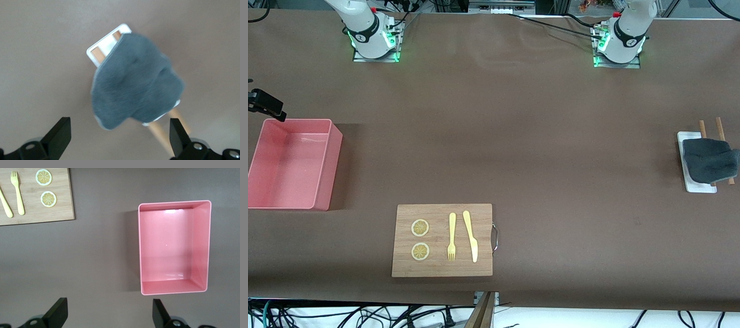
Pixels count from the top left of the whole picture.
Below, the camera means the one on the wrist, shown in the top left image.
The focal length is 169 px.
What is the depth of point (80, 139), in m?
0.41
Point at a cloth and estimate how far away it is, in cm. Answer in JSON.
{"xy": [134, 82], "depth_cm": 26.6}
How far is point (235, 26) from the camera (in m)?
0.41
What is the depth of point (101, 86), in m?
0.27
